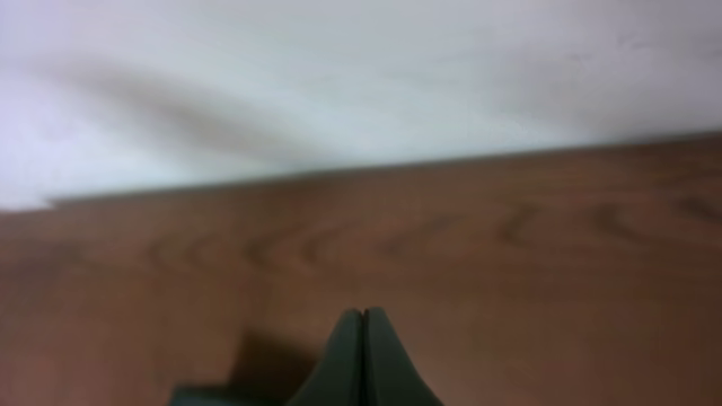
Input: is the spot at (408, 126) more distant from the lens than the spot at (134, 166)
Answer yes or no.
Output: no
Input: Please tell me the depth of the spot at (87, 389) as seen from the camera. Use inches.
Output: approximately 21.0 inches
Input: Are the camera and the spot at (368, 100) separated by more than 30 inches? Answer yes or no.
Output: no
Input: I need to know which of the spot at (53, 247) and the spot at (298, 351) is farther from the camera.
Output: the spot at (53, 247)
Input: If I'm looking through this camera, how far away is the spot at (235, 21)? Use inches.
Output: approximately 12.8 inches
